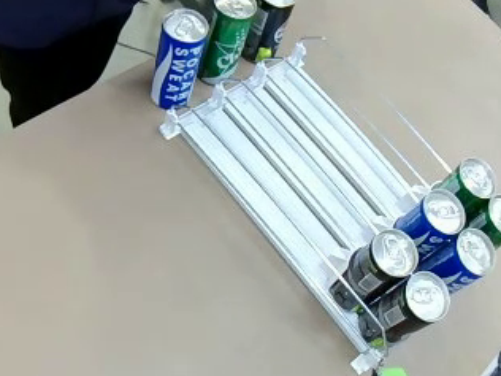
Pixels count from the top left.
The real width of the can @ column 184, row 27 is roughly 4.8 centimetres.
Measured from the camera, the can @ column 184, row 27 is 61.1 centimetres away.
